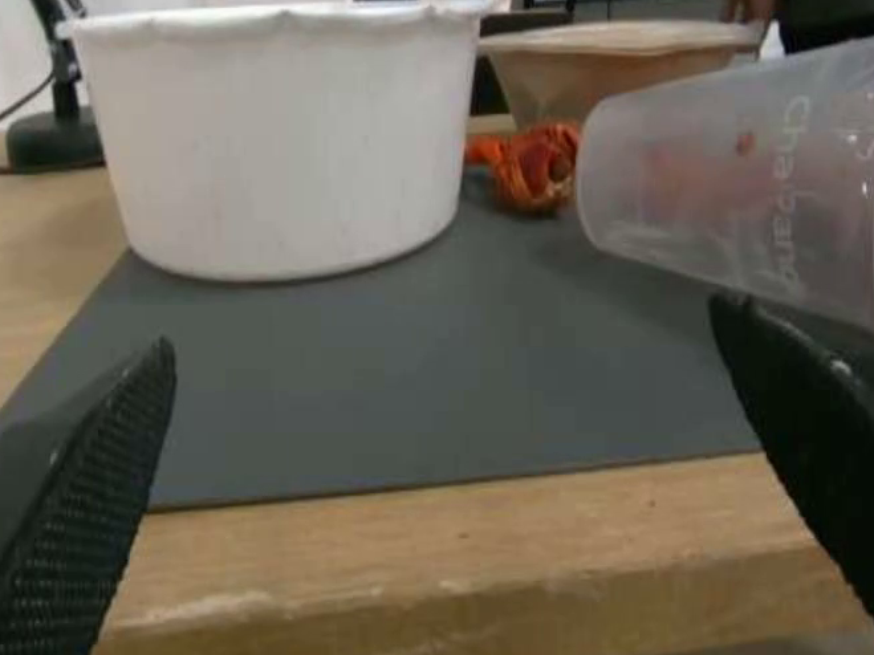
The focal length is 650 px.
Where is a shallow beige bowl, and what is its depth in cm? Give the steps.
Pixel: (555, 72)
Edges: (500, 83), (757, 48)
Apparent size = √((757 − 500)² + (83 − 48)²) = 259 px
Physical size ≈ 17.9 cm
Distance = focal length × physical size ÷ apparent size = 650 × 17.9 ÷ 259 = 44.9 cm
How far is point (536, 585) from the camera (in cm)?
15.0
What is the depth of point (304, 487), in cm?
18.0
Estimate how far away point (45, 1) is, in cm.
57.0
